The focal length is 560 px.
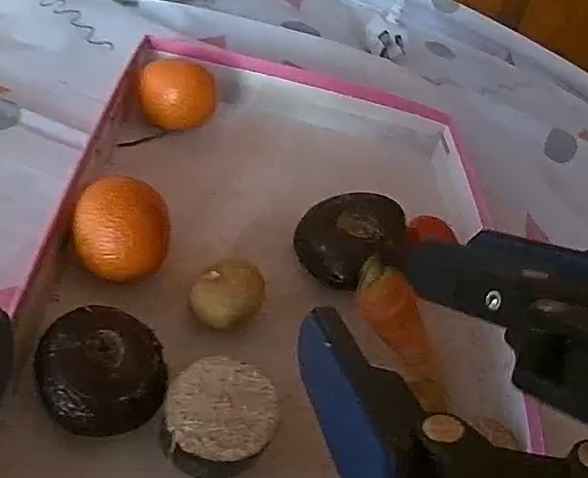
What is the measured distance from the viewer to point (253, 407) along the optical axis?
0.541ft

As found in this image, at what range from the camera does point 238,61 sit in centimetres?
29.8

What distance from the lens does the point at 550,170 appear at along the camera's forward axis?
15.54 inches

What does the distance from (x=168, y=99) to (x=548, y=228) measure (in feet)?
0.826

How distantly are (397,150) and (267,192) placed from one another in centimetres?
10.1

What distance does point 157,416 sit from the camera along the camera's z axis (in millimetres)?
178

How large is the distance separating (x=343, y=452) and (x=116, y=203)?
0.129 m

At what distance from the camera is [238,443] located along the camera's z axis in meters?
0.157

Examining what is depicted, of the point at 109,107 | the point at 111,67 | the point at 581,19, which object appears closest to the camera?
the point at 109,107

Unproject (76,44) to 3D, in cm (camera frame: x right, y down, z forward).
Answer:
(-12.8, -11.7, 30.3)

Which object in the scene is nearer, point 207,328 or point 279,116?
point 207,328

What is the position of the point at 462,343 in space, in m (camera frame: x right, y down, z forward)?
(0.079, 0.049, 0.247)

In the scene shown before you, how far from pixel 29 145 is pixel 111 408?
150 millimetres

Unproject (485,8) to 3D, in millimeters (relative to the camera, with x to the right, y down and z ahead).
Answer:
(206, -220, 512)

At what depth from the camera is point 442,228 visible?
25.4cm

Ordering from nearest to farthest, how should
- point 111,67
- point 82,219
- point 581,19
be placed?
point 82,219, point 111,67, point 581,19

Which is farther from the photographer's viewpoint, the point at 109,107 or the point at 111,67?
the point at 111,67

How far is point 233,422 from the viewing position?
16.0 centimetres

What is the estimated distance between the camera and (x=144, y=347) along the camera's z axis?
170mm

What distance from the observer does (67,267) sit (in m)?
0.202

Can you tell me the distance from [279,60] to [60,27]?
146mm

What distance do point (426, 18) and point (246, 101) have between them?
0.874ft

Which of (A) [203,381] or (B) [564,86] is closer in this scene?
(A) [203,381]
